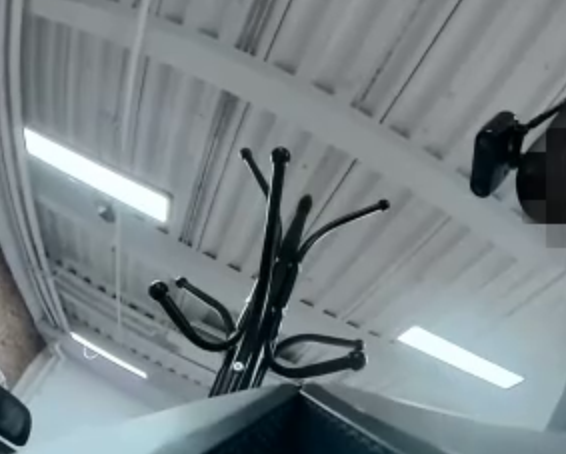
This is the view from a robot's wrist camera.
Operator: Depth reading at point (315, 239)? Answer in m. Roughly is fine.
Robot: about 0.5 m
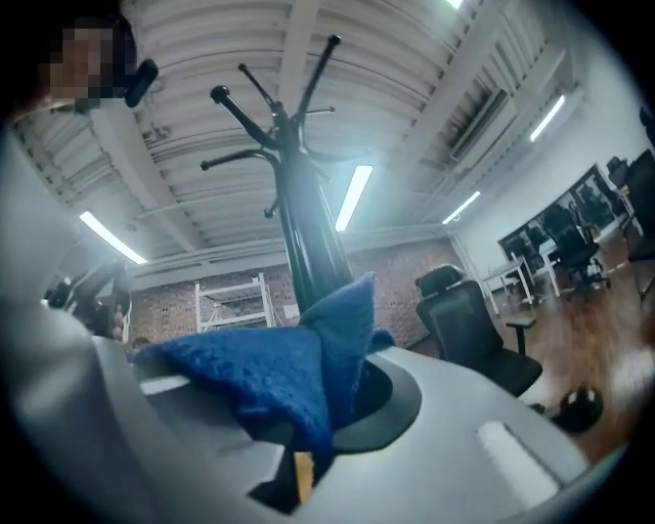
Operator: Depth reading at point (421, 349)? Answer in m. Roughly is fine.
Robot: about 2.4 m
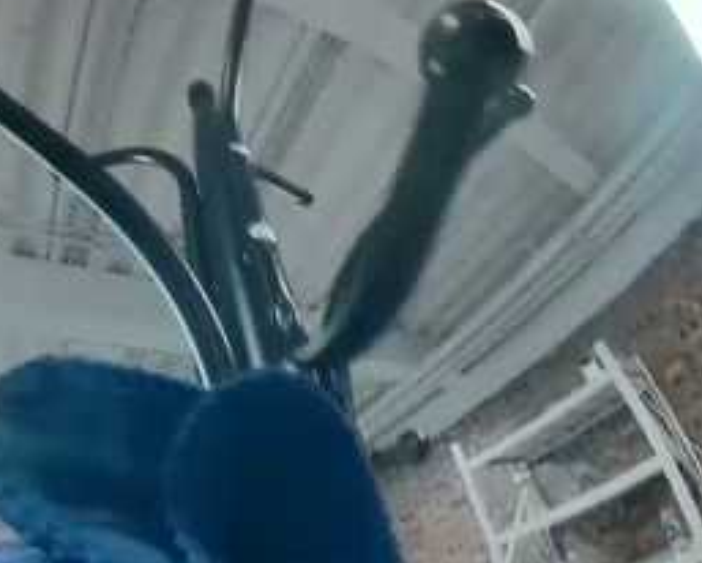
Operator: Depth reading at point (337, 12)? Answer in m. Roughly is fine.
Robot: about 1.3 m
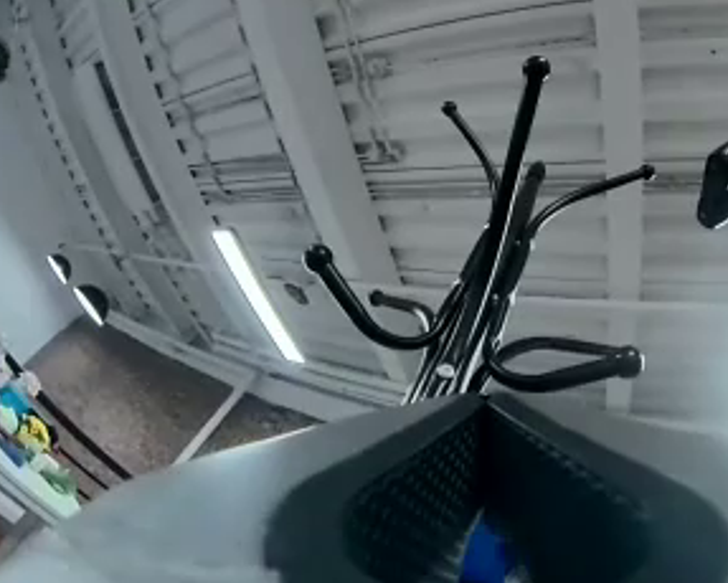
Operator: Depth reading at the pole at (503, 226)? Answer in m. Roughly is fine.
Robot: about 0.3 m
